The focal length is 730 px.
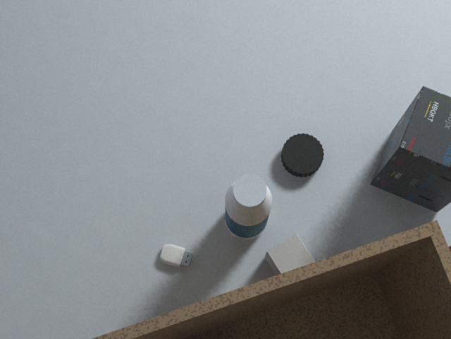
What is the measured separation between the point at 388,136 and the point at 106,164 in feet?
1.017

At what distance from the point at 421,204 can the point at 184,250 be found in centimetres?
25.5

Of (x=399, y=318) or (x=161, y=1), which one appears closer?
(x=399, y=318)

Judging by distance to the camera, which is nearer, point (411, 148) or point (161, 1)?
point (411, 148)

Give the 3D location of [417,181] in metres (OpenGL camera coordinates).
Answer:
(0.188, -0.012, -0.720)

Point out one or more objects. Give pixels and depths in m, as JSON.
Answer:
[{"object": "cube", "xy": [288, 256], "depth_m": 0.733}, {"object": "bottle", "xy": [247, 207], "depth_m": 0.653}]

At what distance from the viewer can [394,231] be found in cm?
77.7

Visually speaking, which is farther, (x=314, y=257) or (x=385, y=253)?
(x=314, y=257)

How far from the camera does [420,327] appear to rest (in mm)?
657

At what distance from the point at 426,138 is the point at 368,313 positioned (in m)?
0.199

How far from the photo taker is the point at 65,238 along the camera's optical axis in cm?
77.5

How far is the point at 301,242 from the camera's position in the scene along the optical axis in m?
0.737

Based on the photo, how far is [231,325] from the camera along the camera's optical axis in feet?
2.449

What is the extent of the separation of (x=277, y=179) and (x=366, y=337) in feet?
0.614

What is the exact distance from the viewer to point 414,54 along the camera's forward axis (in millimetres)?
830

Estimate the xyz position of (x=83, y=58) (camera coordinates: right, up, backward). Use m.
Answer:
(-0.160, 0.125, -0.829)

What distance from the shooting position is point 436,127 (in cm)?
66.3

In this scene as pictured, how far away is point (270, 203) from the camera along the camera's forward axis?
2.252 ft
